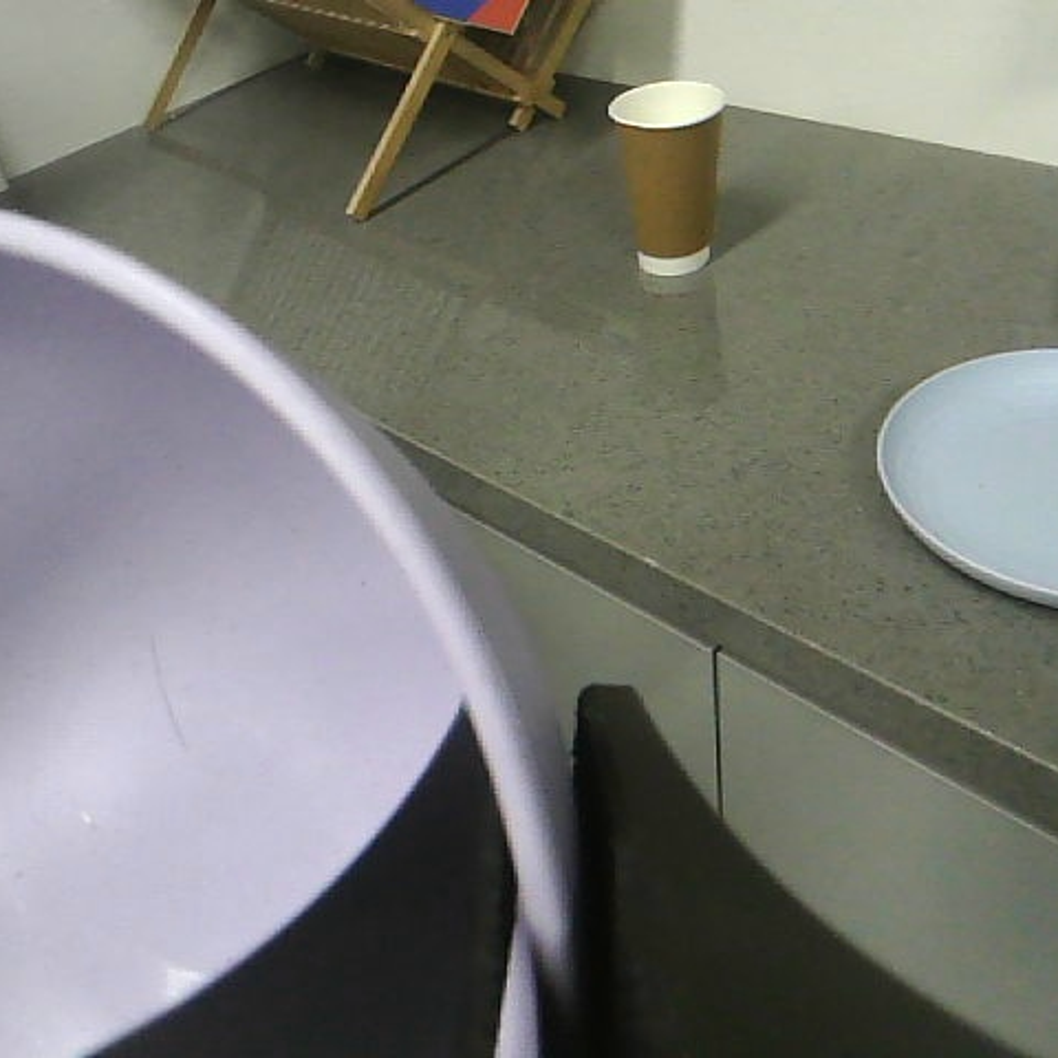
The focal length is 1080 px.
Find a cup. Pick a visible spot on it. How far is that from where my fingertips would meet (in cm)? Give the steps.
Where the fingertips would meet: pixel (556, 764), depth ~ 12.0 cm
Cup: pixel (671, 120), depth ~ 88.2 cm
Forward = object depth - fingertip depth = 88.2 - 12.0 = 76.2 cm
Right of the fingertips ~ 9.3 cm
Down from the fingertips ~ -33.2 cm
Total distance = sqrt(forward**2 + right**2 + down**2) = sqrt(76.2**2 + 9.3**2 + (-33.2)**2) = 83.6 cm
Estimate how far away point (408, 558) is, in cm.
9.4
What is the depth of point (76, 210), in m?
1.174
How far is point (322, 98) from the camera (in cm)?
134.7
